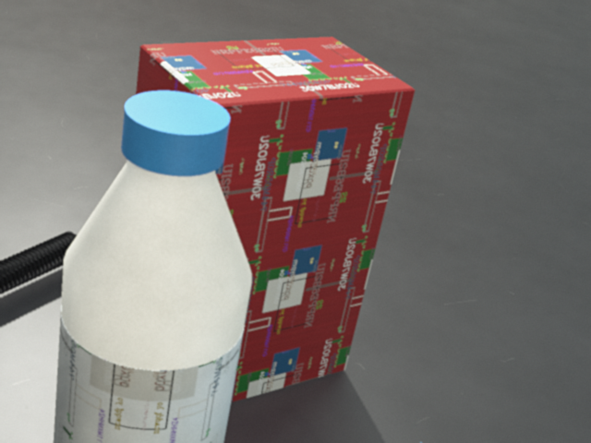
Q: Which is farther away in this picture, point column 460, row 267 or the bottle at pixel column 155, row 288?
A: point column 460, row 267
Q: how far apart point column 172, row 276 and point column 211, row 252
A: approx. 0.6 inches
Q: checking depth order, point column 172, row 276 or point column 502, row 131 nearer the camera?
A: point column 172, row 276
